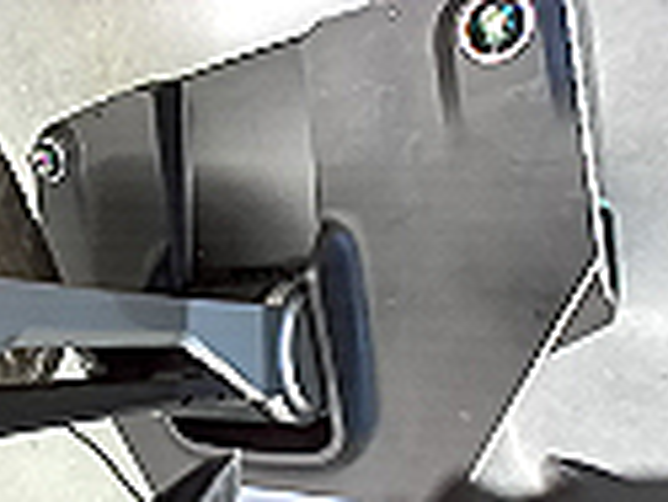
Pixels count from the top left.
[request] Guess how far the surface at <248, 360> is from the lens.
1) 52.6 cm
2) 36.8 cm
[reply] 2
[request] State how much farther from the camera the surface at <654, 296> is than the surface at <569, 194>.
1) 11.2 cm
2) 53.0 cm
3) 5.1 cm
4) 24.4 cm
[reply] 4
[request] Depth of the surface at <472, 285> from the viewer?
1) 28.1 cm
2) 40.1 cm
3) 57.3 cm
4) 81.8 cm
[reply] 2
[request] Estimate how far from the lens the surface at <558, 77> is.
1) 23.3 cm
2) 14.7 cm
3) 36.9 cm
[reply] 3
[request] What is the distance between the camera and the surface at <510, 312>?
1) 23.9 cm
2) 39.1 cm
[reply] 2
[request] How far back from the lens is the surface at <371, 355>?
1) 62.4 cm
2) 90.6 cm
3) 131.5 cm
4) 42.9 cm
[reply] 4
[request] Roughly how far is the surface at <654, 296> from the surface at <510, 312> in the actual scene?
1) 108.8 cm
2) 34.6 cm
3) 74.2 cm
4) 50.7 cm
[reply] 2
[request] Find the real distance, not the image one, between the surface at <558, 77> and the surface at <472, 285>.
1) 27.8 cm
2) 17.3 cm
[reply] 2
